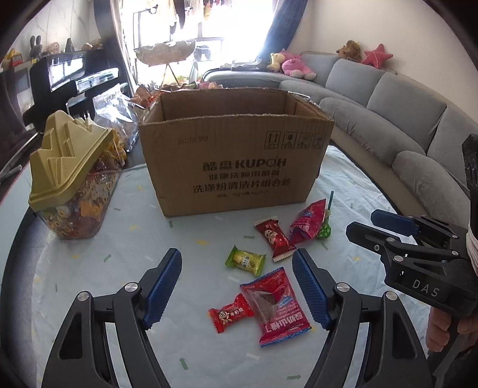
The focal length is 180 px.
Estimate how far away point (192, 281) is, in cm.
19.8
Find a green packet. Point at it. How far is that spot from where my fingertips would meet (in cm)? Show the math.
Where the fingertips would meet: at (236, 250), depth ≈ 13.1 cm
Green packet: at (246, 260), depth ≈ 20.6 cm
Ahead = object depth − fingertip depth = 20.6 − 13.1 = 7.5 cm
Right of the fingertips ≈ 1.2 cm
Down from the fingertips ≈ 3.2 cm
Distance = √(ahead² + right² + down²) = √(7.5² + 1.2² + 3.2²) = 8.2 cm
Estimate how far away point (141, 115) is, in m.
0.361
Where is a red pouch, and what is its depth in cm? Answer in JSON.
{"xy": [281, 318], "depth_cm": 15.6}
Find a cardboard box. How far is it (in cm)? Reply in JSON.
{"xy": [220, 150], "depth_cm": 19.5}
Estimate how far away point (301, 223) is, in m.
0.223
